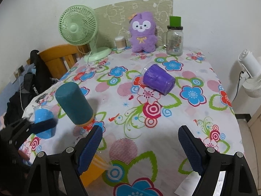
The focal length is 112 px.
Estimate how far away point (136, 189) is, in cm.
14.6
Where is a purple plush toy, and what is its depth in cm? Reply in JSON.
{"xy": [143, 33], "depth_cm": 47.1}
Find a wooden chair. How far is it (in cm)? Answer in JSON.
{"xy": [59, 59], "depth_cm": 71.3}
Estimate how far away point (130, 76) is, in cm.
38.8
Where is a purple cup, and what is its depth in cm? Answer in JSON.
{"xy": [158, 79], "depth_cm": 28.1}
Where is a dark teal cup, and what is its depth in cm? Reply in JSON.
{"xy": [74, 104], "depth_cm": 20.7}
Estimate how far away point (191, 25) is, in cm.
46.7
